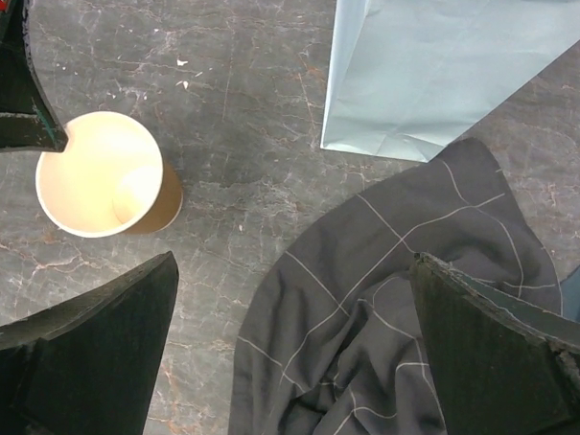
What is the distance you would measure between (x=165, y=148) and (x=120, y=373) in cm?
33.6

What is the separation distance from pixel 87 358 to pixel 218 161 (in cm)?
33.4

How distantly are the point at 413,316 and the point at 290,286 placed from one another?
116mm

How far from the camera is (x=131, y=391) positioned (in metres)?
0.109

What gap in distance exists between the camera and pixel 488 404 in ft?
0.292

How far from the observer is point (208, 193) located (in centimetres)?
40.3

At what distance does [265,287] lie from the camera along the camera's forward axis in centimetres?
38.3

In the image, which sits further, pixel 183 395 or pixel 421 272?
pixel 183 395

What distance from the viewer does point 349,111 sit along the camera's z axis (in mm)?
323

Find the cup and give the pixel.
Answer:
[106, 175]

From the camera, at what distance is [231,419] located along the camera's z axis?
363 millimetres

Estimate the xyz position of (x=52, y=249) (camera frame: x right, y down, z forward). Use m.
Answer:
(-0.222, 0.030, 0.389)

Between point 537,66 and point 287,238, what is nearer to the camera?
point 537,66

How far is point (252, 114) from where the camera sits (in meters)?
0.419

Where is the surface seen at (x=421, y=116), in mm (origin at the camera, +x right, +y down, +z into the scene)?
(100, -77, 313)

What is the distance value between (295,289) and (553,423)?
317mm

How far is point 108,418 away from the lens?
9.7cm
